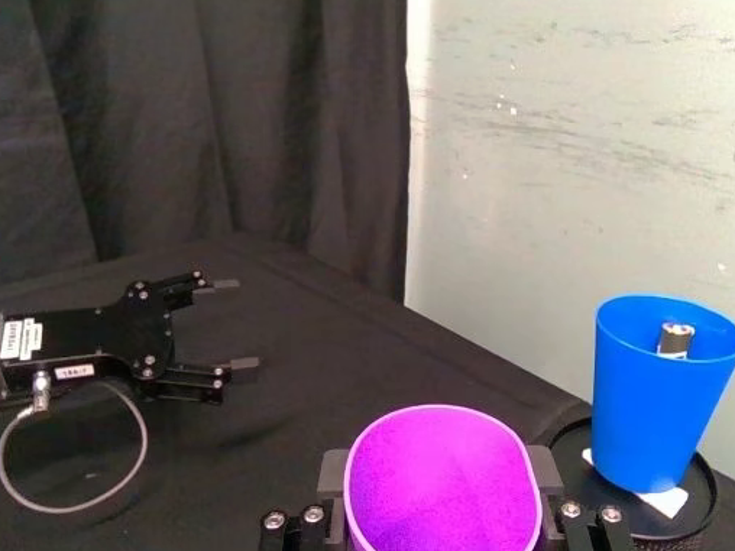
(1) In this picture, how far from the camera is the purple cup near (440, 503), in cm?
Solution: 16.6 cm.
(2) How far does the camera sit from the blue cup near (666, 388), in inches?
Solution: 9.1 in.
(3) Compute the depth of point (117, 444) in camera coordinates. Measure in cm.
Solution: 45.1 cm.
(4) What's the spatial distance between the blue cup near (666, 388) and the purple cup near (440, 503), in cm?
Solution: 12.5 cm.
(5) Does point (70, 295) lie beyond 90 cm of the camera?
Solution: No.
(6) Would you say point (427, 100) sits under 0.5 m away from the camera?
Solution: No.
